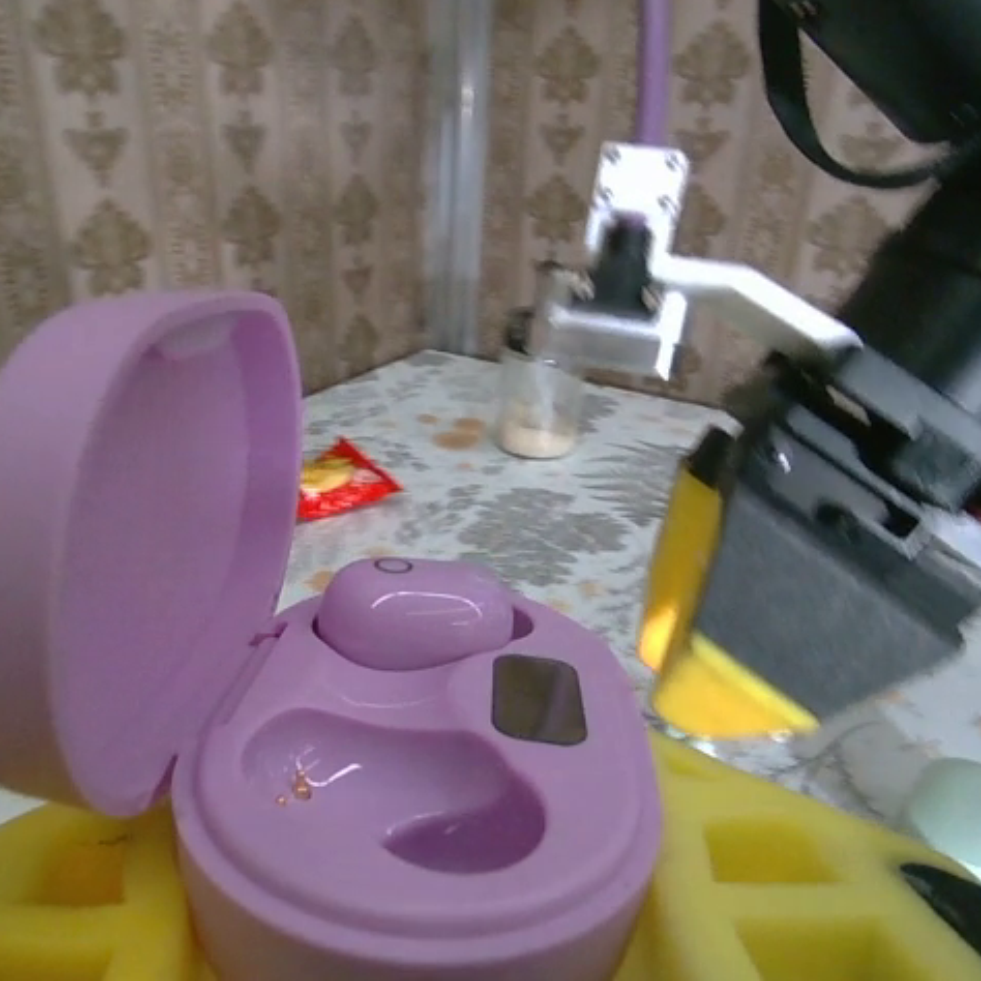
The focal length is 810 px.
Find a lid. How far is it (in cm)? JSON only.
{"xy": [125, 493], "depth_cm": 7.1}
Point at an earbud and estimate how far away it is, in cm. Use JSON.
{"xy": [392, 613], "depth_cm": 8.4}
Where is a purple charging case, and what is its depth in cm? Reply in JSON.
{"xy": [400, 764], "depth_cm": 6.9}
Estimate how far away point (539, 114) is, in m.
0.815
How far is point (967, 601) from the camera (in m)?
0.176
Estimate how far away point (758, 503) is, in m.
0.180
